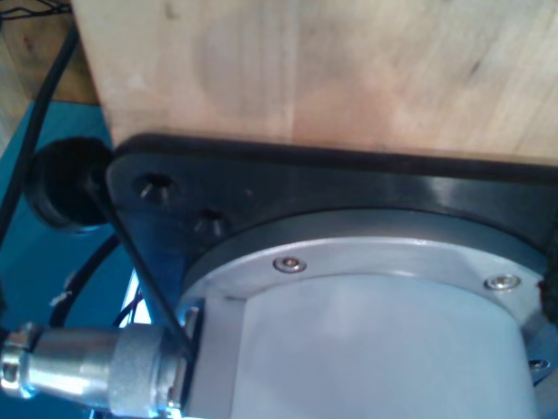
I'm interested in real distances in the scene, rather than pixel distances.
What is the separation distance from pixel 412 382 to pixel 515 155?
56 millimetres

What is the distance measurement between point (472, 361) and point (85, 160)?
0.350 ft

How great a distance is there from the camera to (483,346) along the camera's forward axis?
133 mm

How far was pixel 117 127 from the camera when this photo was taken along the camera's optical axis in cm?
13.1

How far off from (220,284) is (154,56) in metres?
0.06

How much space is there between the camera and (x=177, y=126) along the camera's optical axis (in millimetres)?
129

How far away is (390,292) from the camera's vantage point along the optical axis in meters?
0.13

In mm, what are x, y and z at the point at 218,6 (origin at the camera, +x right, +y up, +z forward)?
(-11, 38, 105)

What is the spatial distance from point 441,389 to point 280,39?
3.19 inches

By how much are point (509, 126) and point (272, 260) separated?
0.06 m

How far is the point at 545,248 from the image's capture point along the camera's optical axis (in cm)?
14.2

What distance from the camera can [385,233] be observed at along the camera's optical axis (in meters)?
0.13

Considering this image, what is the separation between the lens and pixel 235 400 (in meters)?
0.13

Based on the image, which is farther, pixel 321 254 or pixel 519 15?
pixel 321 254

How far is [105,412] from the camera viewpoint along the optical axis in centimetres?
16.4

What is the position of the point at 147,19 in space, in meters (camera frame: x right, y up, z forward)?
(-0.025, 0.037, 0.108)

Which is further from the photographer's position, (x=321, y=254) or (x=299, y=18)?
(x=321, y=254)

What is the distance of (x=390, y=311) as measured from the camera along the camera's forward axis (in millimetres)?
130

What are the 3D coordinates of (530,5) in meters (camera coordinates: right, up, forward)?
(0.045, 0.036, 0.100)

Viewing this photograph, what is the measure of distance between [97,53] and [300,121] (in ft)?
0.15
